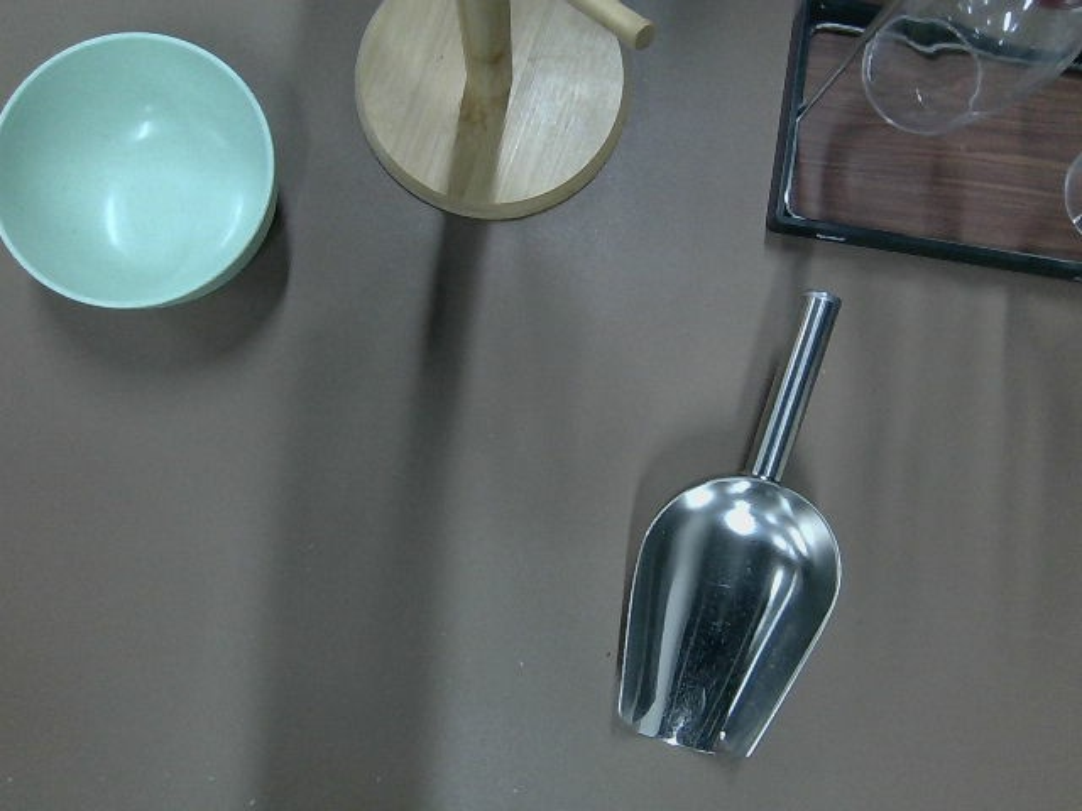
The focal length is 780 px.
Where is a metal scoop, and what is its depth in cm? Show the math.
Position in the image: (737, 573)
Edges: (688, 490), (840, 565)
Span in the image = √((840 - 688)² + (565 - 490)²) = 169 px
True span ≈ 8.0 cm
Depth = focal length × true span / span in the image = 780 × 8.0 / 169 = 36.9 cm
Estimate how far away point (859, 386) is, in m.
0.424
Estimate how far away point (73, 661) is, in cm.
40.0
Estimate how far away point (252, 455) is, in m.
0.412
